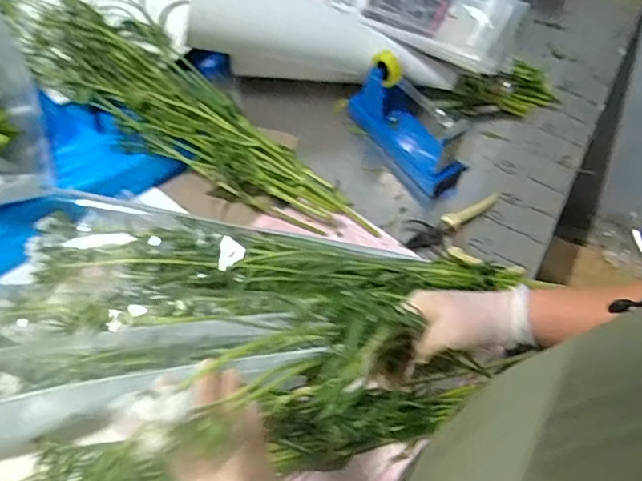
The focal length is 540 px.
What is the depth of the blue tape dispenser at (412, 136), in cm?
74.4
